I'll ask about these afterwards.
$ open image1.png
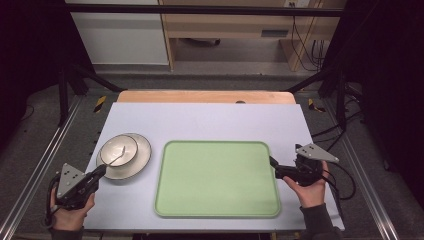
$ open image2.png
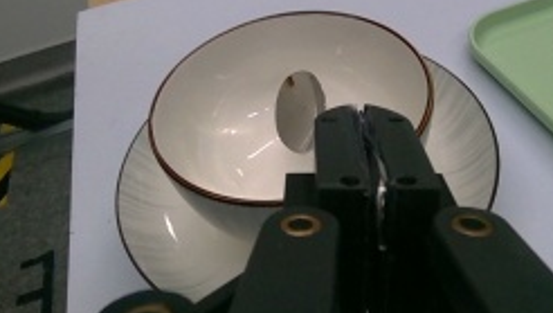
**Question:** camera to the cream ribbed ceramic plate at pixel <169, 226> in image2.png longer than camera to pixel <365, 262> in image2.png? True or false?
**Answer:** true

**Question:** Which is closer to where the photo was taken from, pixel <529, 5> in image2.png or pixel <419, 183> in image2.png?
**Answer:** pixel <419, 183> in image2.png

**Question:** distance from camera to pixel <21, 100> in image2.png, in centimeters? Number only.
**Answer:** 143.1

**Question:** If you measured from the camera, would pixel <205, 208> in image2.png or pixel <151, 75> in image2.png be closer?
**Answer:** pixel <205, 208> in image2.png

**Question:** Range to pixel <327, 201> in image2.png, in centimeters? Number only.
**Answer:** 8.1

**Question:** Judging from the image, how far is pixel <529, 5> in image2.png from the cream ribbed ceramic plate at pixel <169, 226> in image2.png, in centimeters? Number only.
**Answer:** 26.7

